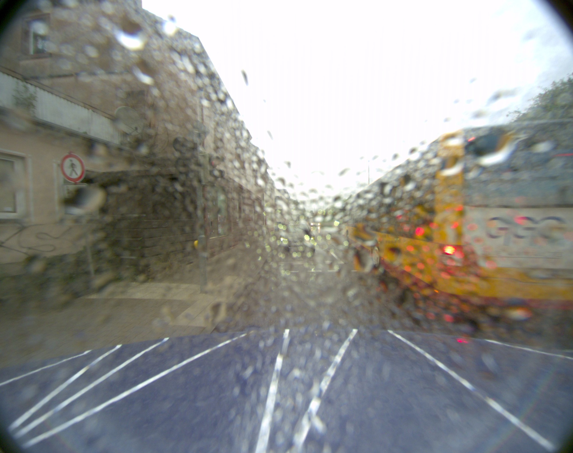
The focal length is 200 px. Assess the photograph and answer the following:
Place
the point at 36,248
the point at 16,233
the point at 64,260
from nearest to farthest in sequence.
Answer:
the point at 16,233 < the point at 36,248 < the point at 64,260

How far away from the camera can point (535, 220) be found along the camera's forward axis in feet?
6.83

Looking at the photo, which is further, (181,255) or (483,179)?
(181,255)

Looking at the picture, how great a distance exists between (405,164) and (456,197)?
1676 millimetres

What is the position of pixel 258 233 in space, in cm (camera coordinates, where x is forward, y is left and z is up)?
(1744, 248, -44)

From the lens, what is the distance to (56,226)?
4754 millimetres

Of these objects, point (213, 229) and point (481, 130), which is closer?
point (481, 130)

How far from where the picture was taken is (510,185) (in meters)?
2.12

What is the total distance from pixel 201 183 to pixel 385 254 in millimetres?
4561

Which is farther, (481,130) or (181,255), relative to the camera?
(181,255)

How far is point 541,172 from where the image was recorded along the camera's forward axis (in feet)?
6.73

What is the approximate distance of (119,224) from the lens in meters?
6.23

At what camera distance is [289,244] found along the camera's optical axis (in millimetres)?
10514

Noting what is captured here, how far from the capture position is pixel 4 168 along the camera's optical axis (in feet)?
13.9

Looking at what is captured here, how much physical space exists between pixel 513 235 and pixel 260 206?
17233mm

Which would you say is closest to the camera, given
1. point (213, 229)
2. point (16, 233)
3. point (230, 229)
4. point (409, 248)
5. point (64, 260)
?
point (409, 248)

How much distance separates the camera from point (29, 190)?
446 centimetres

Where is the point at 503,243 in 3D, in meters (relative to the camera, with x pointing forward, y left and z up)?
(2.13, -2.28, -0.16)

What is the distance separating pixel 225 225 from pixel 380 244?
24.6 ft

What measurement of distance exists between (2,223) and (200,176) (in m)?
4.19

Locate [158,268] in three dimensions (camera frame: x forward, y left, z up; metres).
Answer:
(5.45, 3.50, -1.07)

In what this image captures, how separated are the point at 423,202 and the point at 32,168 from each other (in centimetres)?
797

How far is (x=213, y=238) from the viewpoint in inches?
353
